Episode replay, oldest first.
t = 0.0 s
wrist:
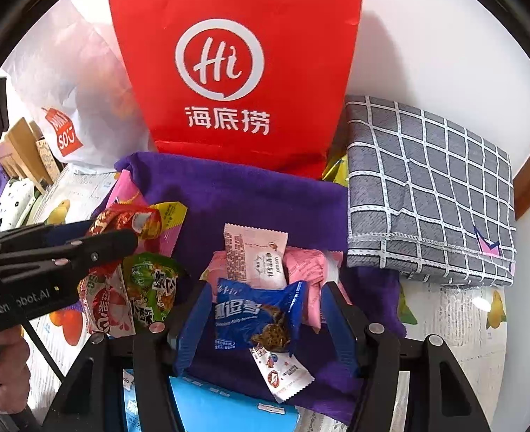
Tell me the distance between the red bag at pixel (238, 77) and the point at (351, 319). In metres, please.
approximately 0.19 m
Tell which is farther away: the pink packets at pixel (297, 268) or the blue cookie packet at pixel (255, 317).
the pink packets
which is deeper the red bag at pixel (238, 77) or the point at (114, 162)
the point at (114, 162)
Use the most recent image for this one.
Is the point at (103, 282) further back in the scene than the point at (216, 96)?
no
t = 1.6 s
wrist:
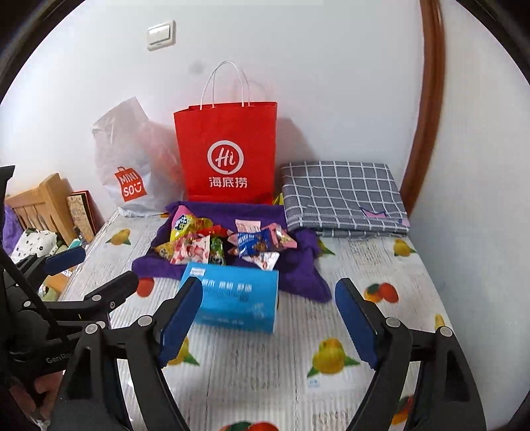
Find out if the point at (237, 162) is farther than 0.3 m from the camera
yes
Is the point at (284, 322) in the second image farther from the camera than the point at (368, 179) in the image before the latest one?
yes
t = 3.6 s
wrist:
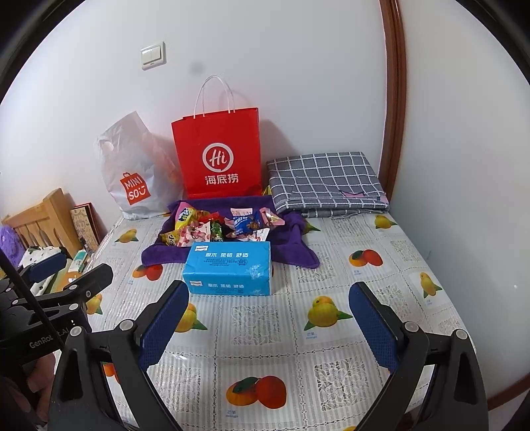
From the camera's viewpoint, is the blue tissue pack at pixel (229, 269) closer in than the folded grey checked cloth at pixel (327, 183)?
yes
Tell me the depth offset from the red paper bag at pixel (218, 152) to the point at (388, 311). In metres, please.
approximately -0.43 m
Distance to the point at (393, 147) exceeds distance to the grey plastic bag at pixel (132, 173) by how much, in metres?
approximately 0.14 m
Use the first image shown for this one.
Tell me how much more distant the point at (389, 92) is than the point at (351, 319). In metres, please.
approximately 0.16 m
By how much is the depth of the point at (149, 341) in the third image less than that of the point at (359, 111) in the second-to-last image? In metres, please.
0.42 m
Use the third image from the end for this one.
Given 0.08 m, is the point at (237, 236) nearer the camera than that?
no
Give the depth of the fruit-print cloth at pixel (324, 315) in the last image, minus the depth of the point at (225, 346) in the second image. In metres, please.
0.04 m
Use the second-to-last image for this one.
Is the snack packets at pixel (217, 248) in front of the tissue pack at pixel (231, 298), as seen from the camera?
no
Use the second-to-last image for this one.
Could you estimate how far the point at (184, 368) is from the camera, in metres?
approximately 0.23 m
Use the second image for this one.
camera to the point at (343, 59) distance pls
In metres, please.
approximately 0.38 m
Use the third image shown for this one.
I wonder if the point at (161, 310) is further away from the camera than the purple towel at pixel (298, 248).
no
